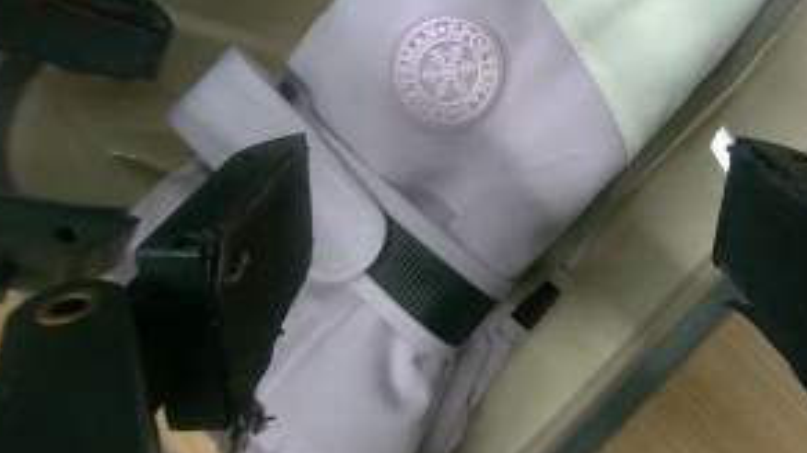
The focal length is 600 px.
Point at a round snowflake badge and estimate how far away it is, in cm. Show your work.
Location: (449, 70)
Opposite edges: (449, 17), (449, 125)
Apparent size = 125 - 17 = 108 px
True size ~ 2.7 cm
Distance from the camera = focal length * true size / apparent size = 600 * 2.7 / 108 = 15.0 cm
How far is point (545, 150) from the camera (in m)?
0.154
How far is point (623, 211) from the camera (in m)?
0.203
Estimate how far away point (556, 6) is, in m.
0.154
